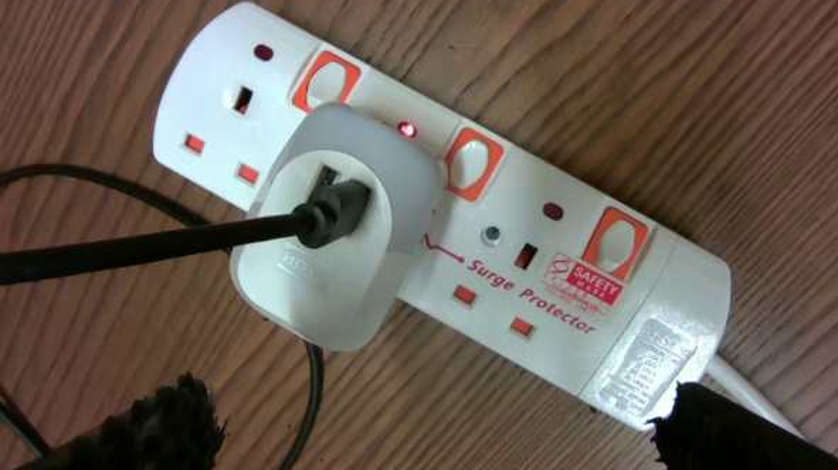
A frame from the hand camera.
[INFO] fingers to the white plug located at (322,292) forward along the approach axis: 4 cm
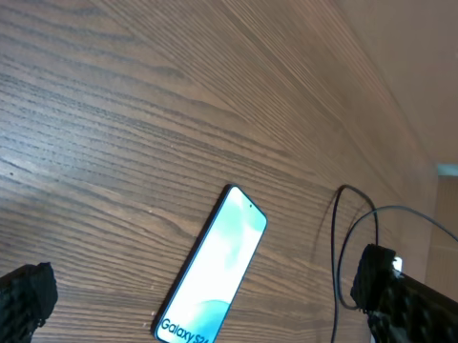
[INFO] fingers to the phone located at (192,313) forward along the approach axis: 12 cm
